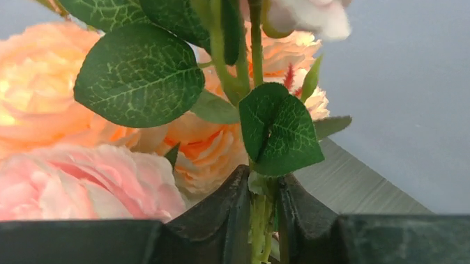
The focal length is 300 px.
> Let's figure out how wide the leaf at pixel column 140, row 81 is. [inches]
1.6 inches or so.
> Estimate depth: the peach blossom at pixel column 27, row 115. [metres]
Close to 0.123 metres.
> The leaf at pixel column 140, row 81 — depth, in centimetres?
About 10.9 centimetres.
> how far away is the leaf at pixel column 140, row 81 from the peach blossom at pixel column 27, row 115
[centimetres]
Just about 5.6 centimetres.
